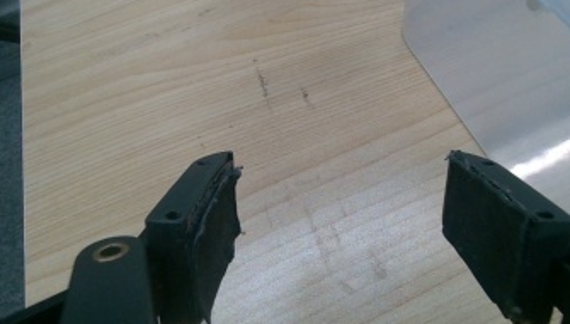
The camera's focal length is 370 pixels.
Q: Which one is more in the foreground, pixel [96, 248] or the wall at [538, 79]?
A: Pixel [96, 248] is closer to the camera.
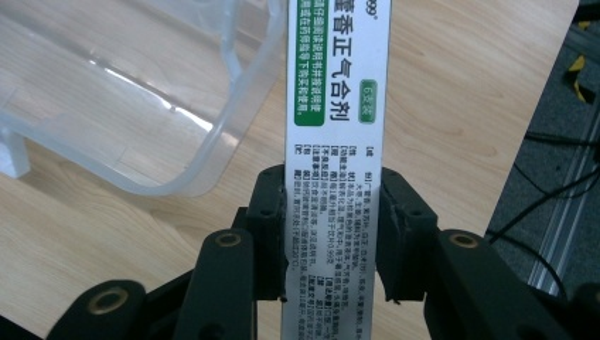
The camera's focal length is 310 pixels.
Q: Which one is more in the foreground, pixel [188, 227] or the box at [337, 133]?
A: The box at [337, 133] is closer to the camera.
